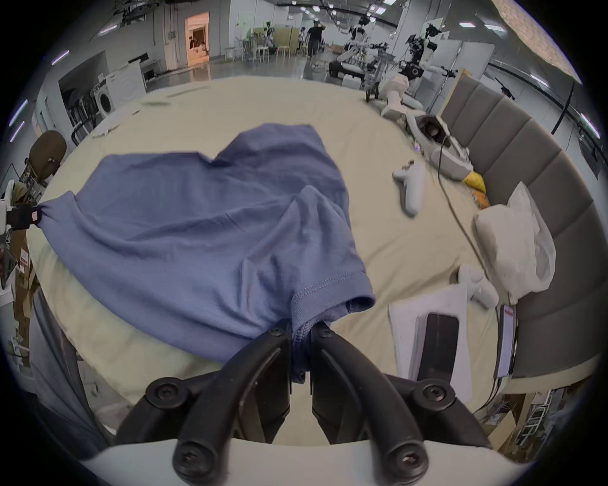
Question: Depth check: which is nearer the camera, the point at column 351, row 91 or the point at column 415, row 180?
Answer: the point at column 415, row 180

Question: Find the difference in distance from the camera, the point at column 414, row 240 versus the point at column 191, row 207.
Answer: ~6.5 cm

Question: Give me the difference in range between the point at column 400, row 242 and the point at column 150, row 233, the first being farther.
Answer: ~8.8 cm

Question: Please tell me the depth of the point at column 448, row 343 as seen from the camera.
Answer: ~16.9 cm

